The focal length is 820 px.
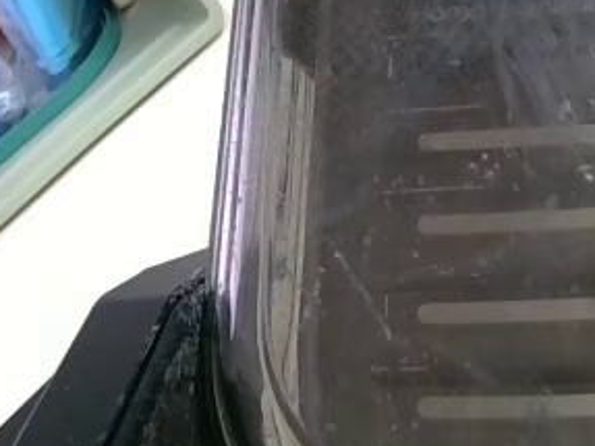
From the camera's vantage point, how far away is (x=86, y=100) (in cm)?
44.4

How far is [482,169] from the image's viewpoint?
73 mm

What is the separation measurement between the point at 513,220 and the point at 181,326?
3.3 centimetres

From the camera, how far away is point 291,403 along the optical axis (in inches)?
2.93

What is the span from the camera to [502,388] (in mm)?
70

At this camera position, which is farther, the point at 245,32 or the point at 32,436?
the point at 245,32

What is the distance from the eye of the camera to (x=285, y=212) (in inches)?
3.10

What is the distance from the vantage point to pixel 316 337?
7.5 cm

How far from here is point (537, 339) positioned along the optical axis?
69mm

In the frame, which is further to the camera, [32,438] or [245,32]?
[245,32]

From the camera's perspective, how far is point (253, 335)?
0.254 feet

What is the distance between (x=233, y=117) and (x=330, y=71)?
0.040ft

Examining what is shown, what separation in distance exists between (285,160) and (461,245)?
1.9cm

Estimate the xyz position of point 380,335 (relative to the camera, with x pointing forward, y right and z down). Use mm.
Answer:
(73, 8, 10)

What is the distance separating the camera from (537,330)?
0.228 feet

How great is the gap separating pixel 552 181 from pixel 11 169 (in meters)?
0.410

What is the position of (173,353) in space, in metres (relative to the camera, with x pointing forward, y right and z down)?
(0.078, -0.011, 0.012)

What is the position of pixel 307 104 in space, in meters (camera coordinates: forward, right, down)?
(0.080, 0.001, -0.011)

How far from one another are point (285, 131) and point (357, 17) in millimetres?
13
